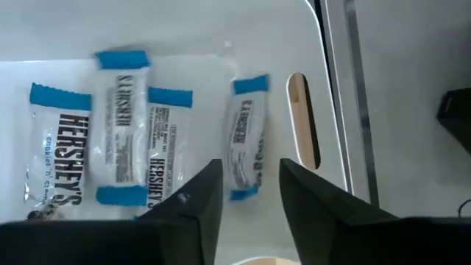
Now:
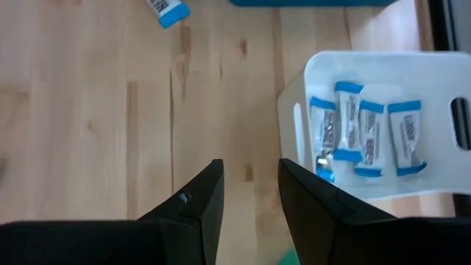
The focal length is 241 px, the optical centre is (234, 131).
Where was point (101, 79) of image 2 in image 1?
out of view
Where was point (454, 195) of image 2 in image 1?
hidden
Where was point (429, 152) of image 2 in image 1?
[270, 168]
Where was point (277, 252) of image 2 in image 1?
out of view
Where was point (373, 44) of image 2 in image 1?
out of view
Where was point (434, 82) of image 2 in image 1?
[262, 44]
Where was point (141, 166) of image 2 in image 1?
out of view
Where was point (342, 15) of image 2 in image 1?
out of view
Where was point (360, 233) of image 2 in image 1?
on the gripper
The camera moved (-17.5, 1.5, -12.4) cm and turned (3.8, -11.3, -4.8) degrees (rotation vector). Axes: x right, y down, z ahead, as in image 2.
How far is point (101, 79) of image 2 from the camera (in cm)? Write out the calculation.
In image 1: out of view, so can't triangulate
Depth by eye: about 24.3 cm
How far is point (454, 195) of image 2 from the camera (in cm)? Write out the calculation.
In image 1: hidden, so can't triangulate
Depth by eye: about 31.4 cm
